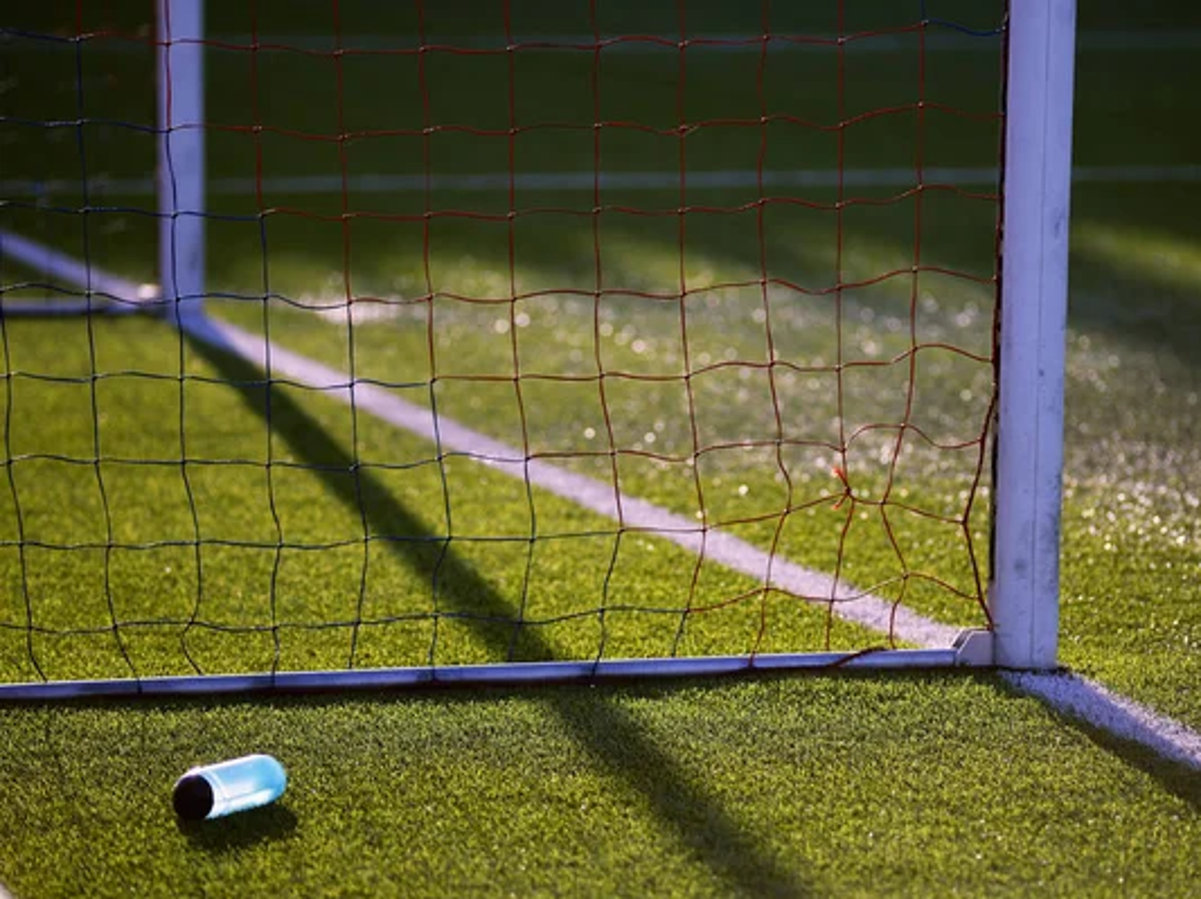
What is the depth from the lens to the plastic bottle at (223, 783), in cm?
596.9
